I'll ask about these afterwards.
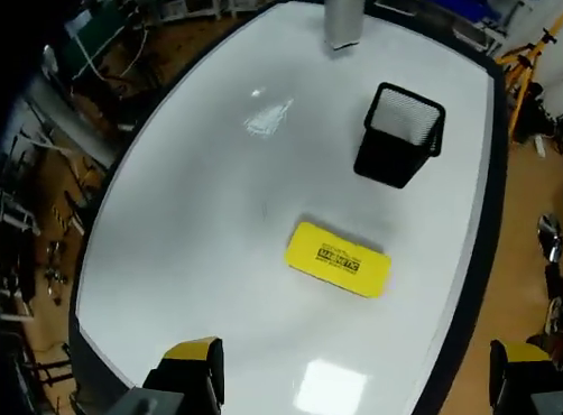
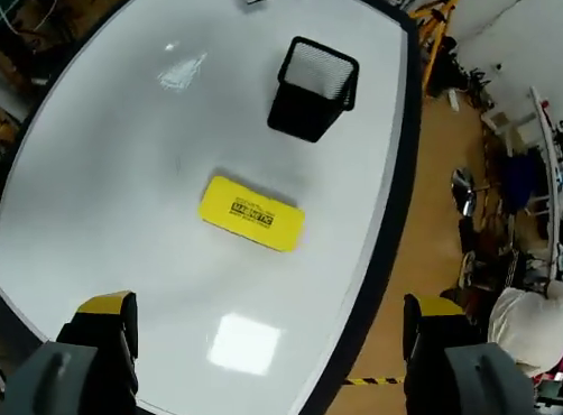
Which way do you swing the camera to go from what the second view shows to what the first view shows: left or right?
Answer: left
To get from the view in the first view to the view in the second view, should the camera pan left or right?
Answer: right
